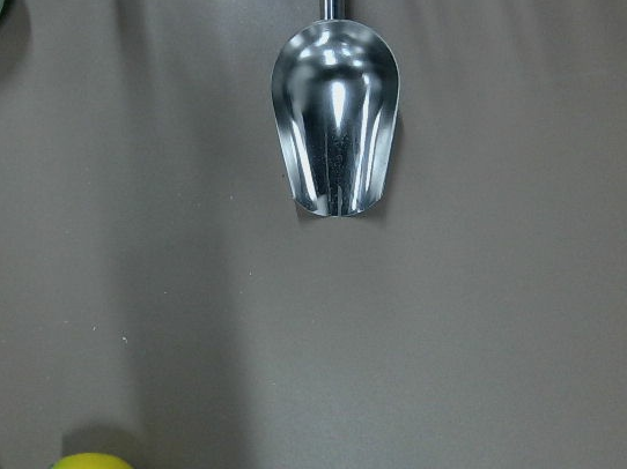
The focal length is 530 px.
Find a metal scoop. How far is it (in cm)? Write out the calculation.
Location: (336, 73)
Opposite edges: (275, 65), (396, 65)
Span in pixels = 396 - 275 = 121 px
Real span ≈ 9.0 cm
Distance from the camera = focal length * real span / span in pixels = 530 * 9.0 / 121 = 39.4 cm
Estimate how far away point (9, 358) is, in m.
0.44
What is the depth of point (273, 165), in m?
0.44
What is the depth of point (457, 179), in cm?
42.3
